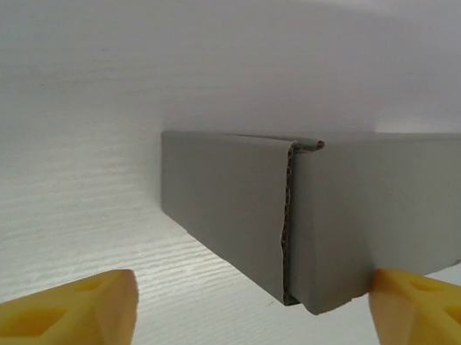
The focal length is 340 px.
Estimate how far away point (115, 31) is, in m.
0.149
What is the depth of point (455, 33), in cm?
28.0
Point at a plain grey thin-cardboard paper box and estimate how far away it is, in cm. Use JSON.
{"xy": [306, 217], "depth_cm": 8.1}
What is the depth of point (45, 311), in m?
0.071
